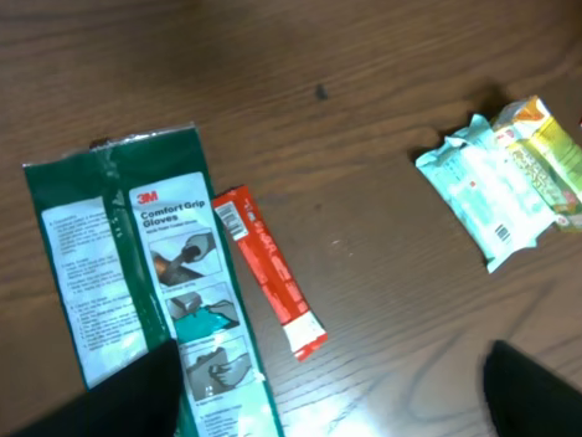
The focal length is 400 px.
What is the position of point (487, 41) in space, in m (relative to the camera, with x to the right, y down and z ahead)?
(0.199, -0.179, 0.389)

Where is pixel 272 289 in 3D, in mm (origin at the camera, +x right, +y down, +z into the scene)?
(-15, 61, 346)

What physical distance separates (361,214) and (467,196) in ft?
0.320

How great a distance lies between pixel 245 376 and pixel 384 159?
0.227 metres

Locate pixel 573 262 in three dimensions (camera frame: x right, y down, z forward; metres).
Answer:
(0.288, 0.045, 0.381)

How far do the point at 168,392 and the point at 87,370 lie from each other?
286 millimetres

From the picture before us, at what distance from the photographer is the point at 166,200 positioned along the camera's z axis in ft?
1.131

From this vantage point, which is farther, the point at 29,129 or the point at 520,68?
the point at 520,68

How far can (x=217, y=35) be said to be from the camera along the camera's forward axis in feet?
1.207

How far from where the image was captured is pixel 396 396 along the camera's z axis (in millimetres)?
359

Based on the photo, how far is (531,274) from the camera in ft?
1.236

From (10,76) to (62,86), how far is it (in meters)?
0.040

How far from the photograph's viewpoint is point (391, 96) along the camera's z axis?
0.377 m

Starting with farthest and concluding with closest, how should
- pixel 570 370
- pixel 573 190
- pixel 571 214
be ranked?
pixel 570 370
pixel 571 214
pixel 573 190

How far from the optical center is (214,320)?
0.337 meters

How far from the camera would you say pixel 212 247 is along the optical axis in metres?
0.349

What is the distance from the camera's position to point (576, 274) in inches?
14.98

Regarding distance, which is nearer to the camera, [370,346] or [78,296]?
[78,296]

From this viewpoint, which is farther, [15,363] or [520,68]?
[520,68]

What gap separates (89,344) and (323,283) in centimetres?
19.4

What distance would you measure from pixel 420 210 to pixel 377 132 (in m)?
0.084

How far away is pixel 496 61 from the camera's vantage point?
388 millimetres

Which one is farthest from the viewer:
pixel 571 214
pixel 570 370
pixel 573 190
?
pixel 570 370
